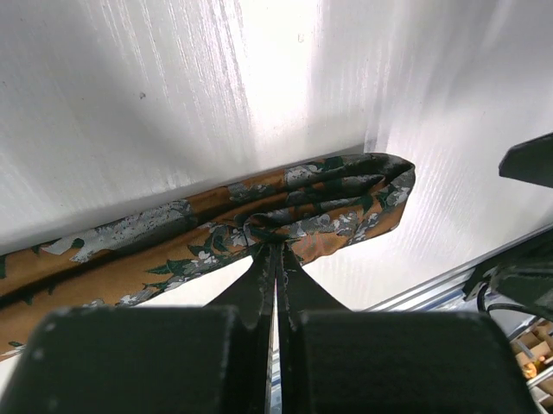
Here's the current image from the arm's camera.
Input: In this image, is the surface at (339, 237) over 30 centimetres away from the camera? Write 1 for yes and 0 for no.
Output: 0
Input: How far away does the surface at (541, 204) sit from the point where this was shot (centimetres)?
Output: 30.5 centimetres
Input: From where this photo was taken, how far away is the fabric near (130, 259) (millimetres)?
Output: 125 millimetres
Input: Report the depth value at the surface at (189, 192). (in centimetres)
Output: 13.2 centimetres
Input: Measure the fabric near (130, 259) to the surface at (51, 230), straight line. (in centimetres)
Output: 2.8 centimetres
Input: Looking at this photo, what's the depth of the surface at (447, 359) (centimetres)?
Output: 3.0 centimetres
